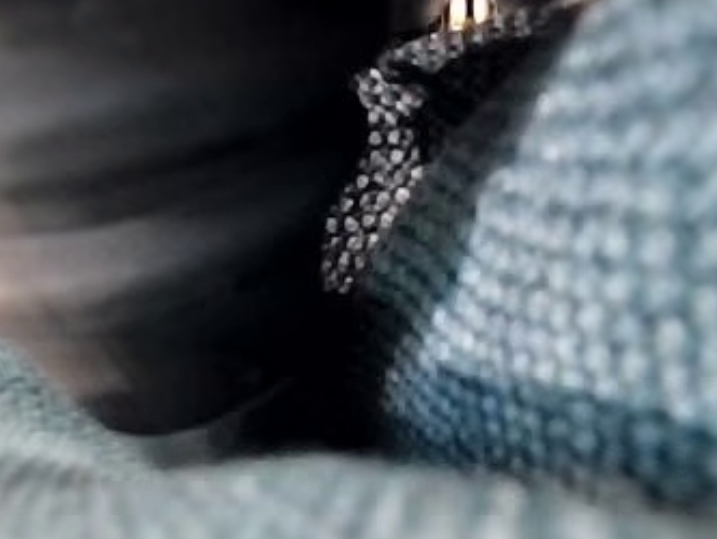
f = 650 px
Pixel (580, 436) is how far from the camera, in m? 0.039 metres
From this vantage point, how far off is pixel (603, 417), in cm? 3.8 centimetres
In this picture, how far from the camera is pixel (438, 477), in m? 0.040 metres
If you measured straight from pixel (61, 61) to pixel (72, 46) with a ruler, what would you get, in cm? 0.1 centimetres
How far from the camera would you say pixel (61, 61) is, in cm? 4.1 centimetres
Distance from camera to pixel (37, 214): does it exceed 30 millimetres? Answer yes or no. yes
